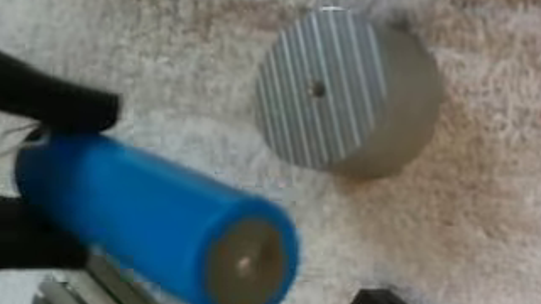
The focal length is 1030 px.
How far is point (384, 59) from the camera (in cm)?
29.8
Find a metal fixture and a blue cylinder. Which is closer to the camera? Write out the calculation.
Metal fixture: at (349, 86), depth ≈ 30.5 cm
Blue cylinder: at (213, 244), depth ≈ 13.9 cm
Depths: 13.9 < 30.5
Answer: blue cylinder
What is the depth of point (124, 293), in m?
0.376
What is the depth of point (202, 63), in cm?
38.7
